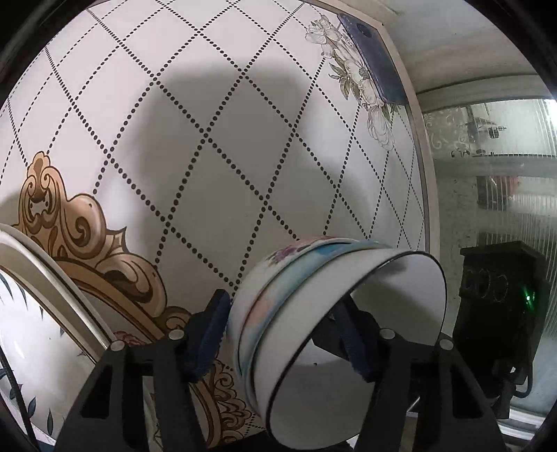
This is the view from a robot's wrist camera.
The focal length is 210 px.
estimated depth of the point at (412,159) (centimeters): 23.8
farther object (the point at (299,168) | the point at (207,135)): point at (299,168)
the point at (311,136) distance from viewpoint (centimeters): 15.9
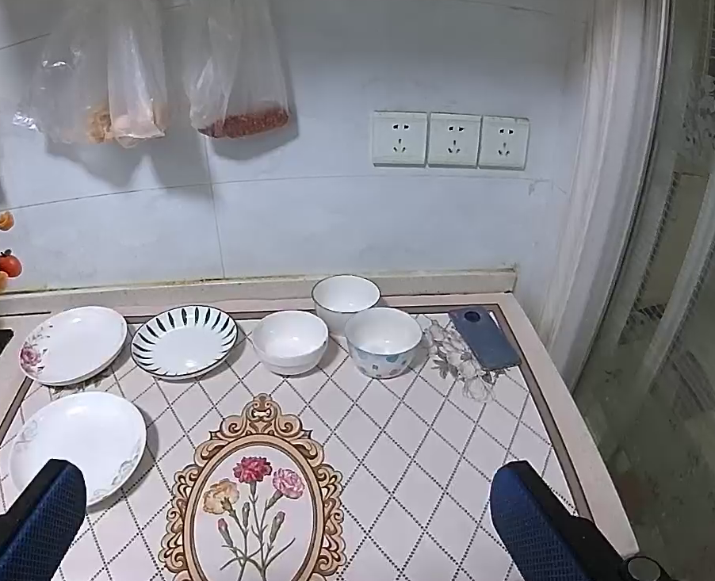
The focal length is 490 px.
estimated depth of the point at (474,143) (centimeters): 77.4
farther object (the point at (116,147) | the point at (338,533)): point at (116,147)
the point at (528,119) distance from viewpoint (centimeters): 75.6
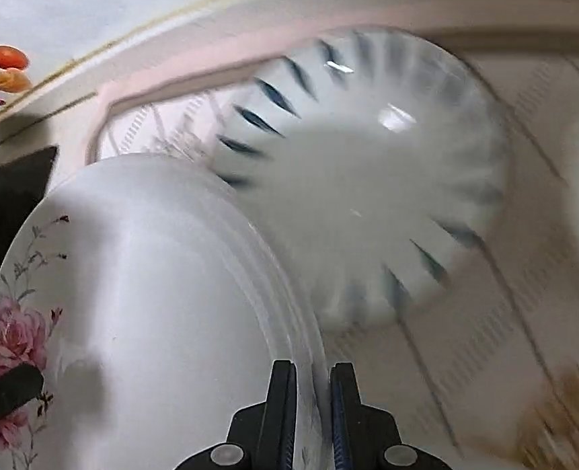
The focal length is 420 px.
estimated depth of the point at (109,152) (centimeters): 38.4
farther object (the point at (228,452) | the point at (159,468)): point at (159,468)
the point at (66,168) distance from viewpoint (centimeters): 42.9
